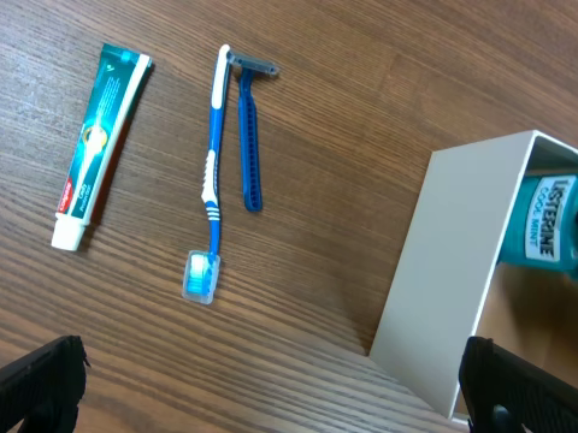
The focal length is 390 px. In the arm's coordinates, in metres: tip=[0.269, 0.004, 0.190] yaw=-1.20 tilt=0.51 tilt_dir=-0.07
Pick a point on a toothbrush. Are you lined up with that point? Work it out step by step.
Toothbrush: at (204, 264)
Where the gripper would land: (212, 264)
Error right in the image ≈ -0.005 m
Error up in the image ≈ 0.001 m
Image right, in the arm's axes = (cos(yaw), sin(yaw)) = (cos(-1.20), sin(-1.20)) = (0.362, -0.932)
Image up, in the arm's axes = (-sin(yaw), cos(yaw)) = (0.932, 0.362)
Move = error right × image right + error up × image up = -0.005 × (0.362, -0.932) + 0.001 × (0.932, 0.362) = (-0.001, 0.005) m
Goal = tip + move = (0.269, 0.004) + (-0.001, 0.005) = (0.268, 0.009) m
Length of the move = √((-0.001)² + 0.005²) = 0.005 m
Lined up (within 0.02 m)? 0.005 < 0.02, so yes
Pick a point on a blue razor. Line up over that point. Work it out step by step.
Blue razor: at (254, 66)
Where the gripper would land: (212, 264)
Error right in the image ≈ 0.030 m
Error up in the image ≈ 0.145 m
Image right, in the arm's axes = (cos(yaw), sin(yaw)) = (cos(-1.20), sin(-1.20)) = (0.362, -0.932)
Image up, in the arm's axes = (-sin(yaw), cos(yaw)) = (0.932, 0.362)
Move = error right × image right + error up × image up = 0.030 × (0.362, -0.932) + 0.145 × (0.932, 0.362) = (0.146, 0.025) m
Goal = tip + move = (0.269, 0.004) + (0.146, 0.025) = (0.415, 0.029) m
Length of the move = √(0.146² + 0.025²) = 0.148 m
Lined up before moving (within 0.02 m)? 0.148 ≥ 0.02, so no
